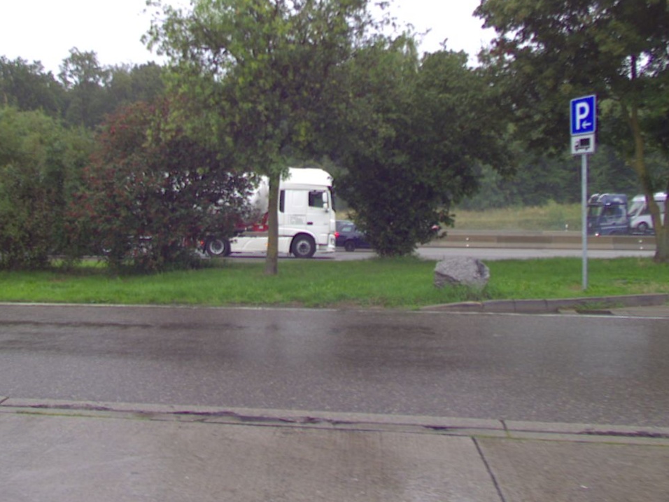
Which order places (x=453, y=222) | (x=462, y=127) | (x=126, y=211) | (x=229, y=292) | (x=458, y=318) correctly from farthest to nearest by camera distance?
(x=462, y=127), (x=453, y=222), (x=126, y=211), (x=229, y=292), (x=458, y=318)

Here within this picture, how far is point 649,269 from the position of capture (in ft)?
48.9

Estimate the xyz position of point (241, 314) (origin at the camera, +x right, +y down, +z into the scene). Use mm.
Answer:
(-1425, 935, 10550)

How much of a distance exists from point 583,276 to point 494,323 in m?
4.39

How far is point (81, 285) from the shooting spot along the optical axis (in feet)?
48.4

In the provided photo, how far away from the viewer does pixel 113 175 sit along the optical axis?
1558 cm

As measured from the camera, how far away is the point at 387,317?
10.1m

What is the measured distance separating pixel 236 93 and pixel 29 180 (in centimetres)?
705

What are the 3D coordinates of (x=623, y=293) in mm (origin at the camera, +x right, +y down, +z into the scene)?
(4459, 629, 11538)

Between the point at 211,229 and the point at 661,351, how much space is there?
10.2 meters

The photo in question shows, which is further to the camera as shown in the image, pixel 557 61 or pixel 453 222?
pixel 453 222

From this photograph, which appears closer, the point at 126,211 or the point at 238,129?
the point at 238,129

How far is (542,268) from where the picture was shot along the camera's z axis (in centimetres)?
1572

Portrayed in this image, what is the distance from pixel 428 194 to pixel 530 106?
345 cm

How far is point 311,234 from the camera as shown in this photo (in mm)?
30212

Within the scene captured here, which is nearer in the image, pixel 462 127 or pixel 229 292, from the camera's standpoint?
pixel 229 292

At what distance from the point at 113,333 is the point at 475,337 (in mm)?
8101

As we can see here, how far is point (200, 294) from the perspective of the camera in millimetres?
12567

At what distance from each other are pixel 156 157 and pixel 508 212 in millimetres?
67334

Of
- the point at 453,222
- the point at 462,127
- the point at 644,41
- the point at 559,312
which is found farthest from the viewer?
the point at 462,127

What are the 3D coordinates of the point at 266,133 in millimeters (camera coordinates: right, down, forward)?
(-1344, -2229, 13434)

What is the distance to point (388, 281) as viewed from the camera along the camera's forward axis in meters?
13.6

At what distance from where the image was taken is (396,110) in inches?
664
